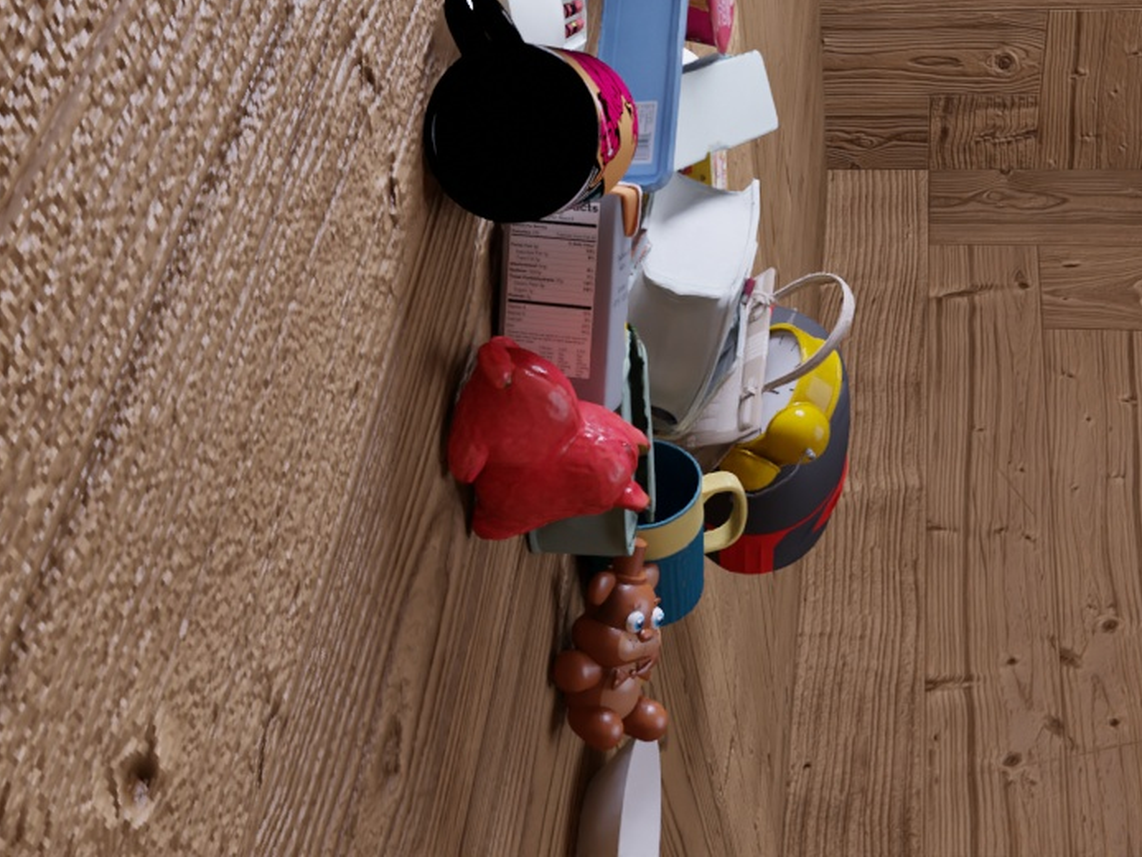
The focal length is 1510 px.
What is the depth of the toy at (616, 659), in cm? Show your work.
Endpoints: (638, 543), (650, 742)
Actual size ≈ 12.8 cm
Apparent size = √((650 - 638)² + (742 - 543)²) = 199 px
Depth = focal length × actual size / apparent size = 1510 × 12.8 / 199 = 97.1 cm
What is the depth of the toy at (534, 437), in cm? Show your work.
Endpoints: (444, 443), (649, 443)
Actual size ≈ 10.1 cm
Apparent size = 649 - 444 = 205 px
Depth = focal length × actual size / apparent size = 1510 × 10.1 / 205 = 74.4 cm
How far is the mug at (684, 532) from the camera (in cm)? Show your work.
Endpoints: (694, 457), (662, 623)
Actual size ≈ 11.6 cm
Apparent size = √((694 - 662)² + (623 - 457)²) = 169 px
Depth = focal length × actual size / apparent size = 1510 × 11.6 / 169 = 103.6 cm
